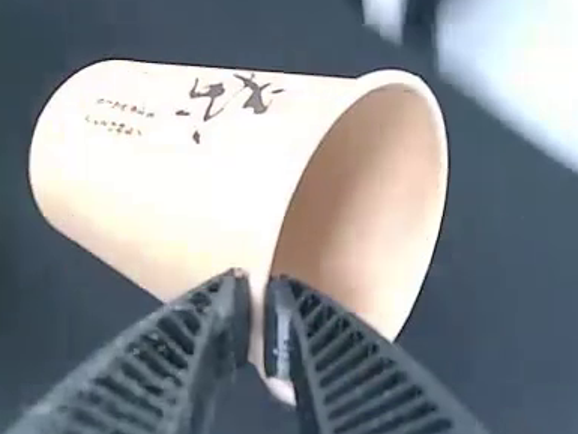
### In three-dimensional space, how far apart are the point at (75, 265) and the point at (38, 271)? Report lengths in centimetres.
1.9cm.

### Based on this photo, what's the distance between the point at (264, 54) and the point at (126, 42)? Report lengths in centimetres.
9.5cm.

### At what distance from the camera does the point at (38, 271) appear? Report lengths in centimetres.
36.1cm.

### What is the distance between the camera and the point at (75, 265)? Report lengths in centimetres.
37.1cm.

